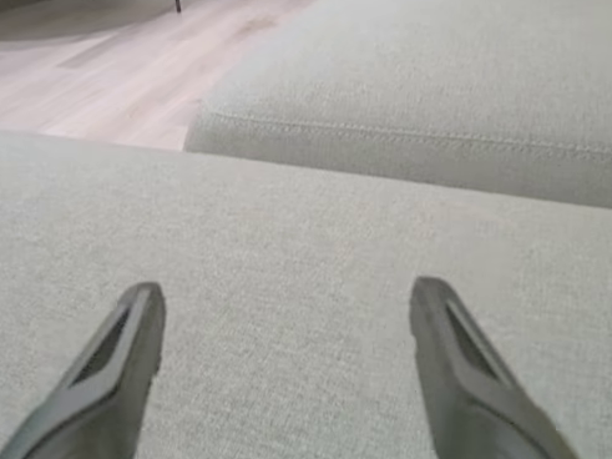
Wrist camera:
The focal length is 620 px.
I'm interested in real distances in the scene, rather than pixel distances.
**Question:** For the log: distance between the spot at (328, 86) and the spot at (310, 376)? Round it.
**Answer:** That's roughly 41 cm.

**Question:** Which one is closer to the lens, the spot at (441, 322) or the spot at (274, 407), in this image?
**Answer:** The spot at (441, 322) is closer.

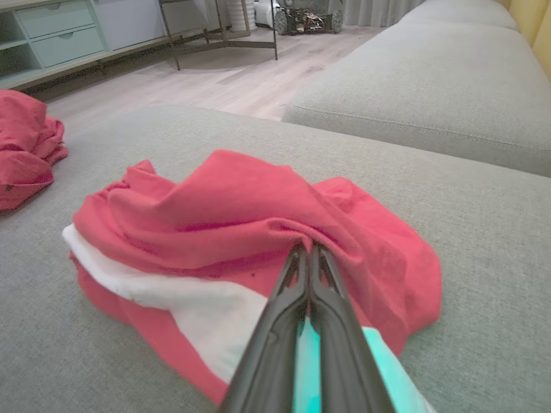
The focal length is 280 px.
**Question:** For the log: distance between the spot at (154, 293) and the garment seen at (213, 218)? Round it.
**Answer:** That's roughly 5 cm.

**Question:** Which one is closer to the lens, the garment seen at (213, 218) or the spot at (286, 47), in this image?
**Answer:** The garment seen at (213, 218) is closer.

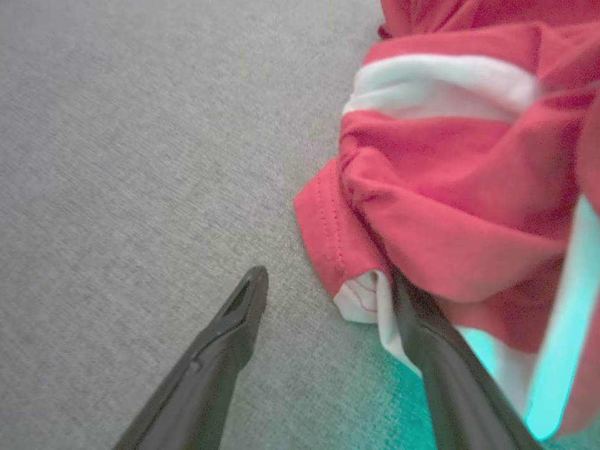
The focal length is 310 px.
**Question:** For the log: distance between the cloth seen at (455, 205) and the white hem seen at (362, 299)? Round it.
**Answer:** That's roughly 4 cm.

**Question:** Which one is closer to the lens, the spot at (132, 193) or the white hem seen at (362, 299), in this image?
**Answer:** The white hem seen at (362, 299) is closer.

